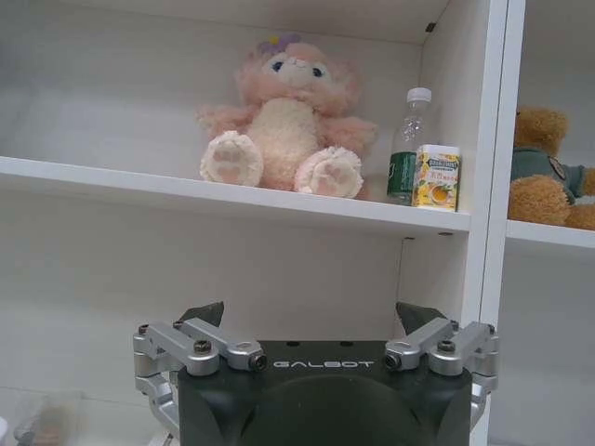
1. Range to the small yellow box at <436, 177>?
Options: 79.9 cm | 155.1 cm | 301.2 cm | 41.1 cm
41.1 cm
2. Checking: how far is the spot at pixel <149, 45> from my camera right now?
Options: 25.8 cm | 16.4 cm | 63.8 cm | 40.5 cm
63.8 cm
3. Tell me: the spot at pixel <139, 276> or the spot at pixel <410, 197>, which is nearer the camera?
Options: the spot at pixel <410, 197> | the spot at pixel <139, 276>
the spot at pixel <410, 197>
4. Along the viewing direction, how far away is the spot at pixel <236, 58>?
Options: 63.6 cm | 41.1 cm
63.6 cm
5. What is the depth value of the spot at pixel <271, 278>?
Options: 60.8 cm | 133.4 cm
60.8 cm
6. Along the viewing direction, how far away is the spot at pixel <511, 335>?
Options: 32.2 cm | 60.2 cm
60.2 cm
